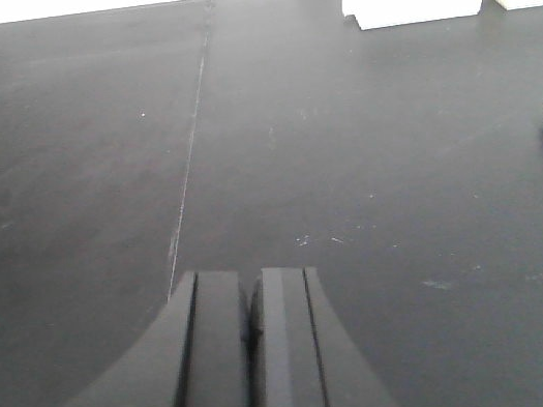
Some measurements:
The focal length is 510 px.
<question>How far does the camera sit from pixel (495, 300) (centimetres)? No need to be exact.</question>
<answer>It's 28 centimeters away.</answer>
<question>Next: pixel (475, 337) or pixel (96, 111), which is closer to the camera?</question>
<answer>Pixel (475, 337) is nearer.</answer>
<question>Is pixel (225, 243) or pixel (106, 66) the nearer one?</question>
<answer>It looks like pixel (225, 243) is nearer.</answer>
<question>At what distance from the camera does pixel (307, 68) appear (centimetres)? No need to be exact.</question>
<answer>It's roughly 52 centimeters from the lens.</answer>
<question>What's the camera's distance to pixel (132, 282) (centimetres)? No need to be exact.</question>
<answer>It's 31 centimeters away.</answer>
